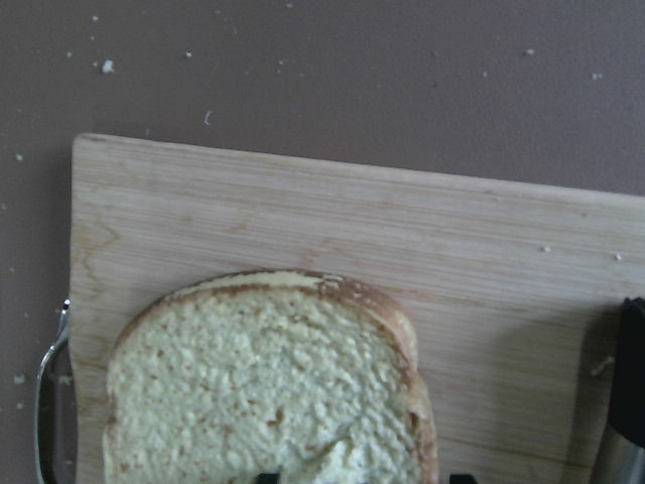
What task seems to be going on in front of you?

Someone seems to be making a sandwich or spreading something on bread.

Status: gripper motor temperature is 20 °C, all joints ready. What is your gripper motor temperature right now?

20 °C

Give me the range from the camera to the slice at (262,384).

15 centimetres

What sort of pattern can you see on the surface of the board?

Light wood grain lines

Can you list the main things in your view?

Bread, wooden board, metal utensil, black-handled object, crumbs

